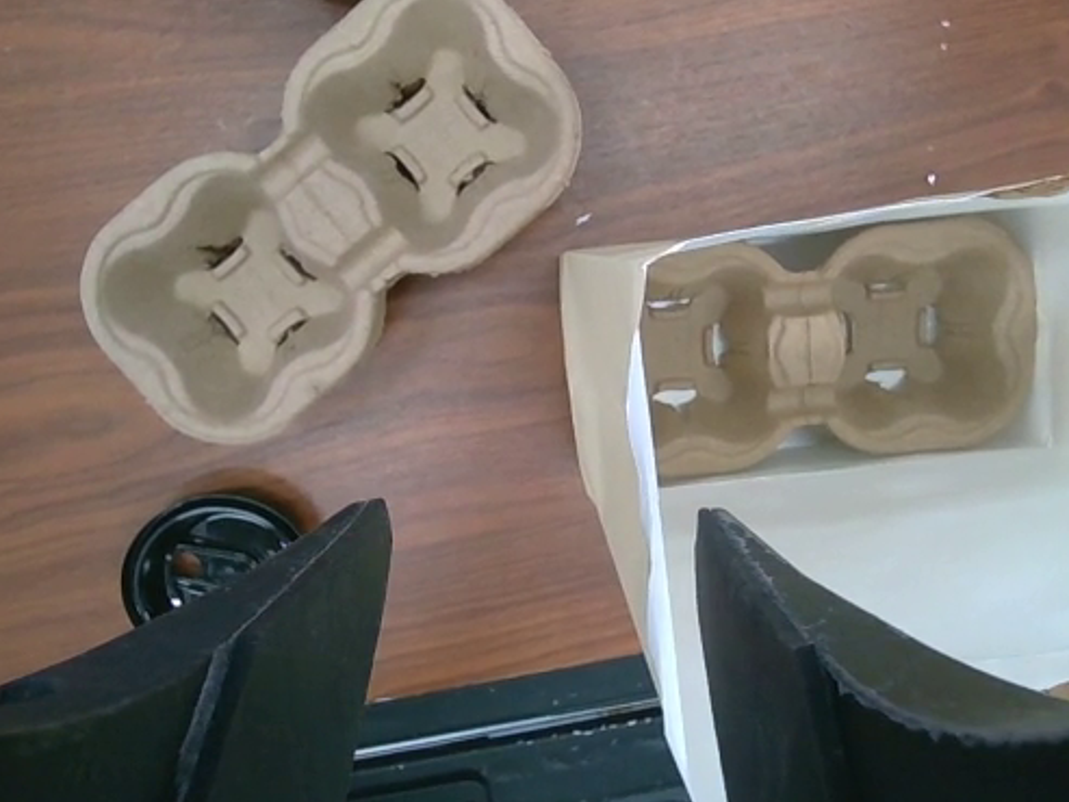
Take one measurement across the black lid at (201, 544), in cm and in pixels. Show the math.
True size ~ 7.9 cm
Edge pixels: (123, 583), (274, 508)
Apparent size = sqrt((274 - 123)**2 + (583 - 508)**2) = 169 px
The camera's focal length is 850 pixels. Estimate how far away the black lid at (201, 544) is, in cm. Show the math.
Distance from the camera = focal length * true size / apparent size = 850 * 7.9 / 169 = 39.7 cm
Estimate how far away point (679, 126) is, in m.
0.405
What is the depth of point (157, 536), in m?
0.396
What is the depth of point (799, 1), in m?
0.399
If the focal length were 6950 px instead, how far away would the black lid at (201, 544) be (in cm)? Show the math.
Distance from the camera = focal length * true size / apparent size = 6950 * 7.9 / 169 = 324.9 cm
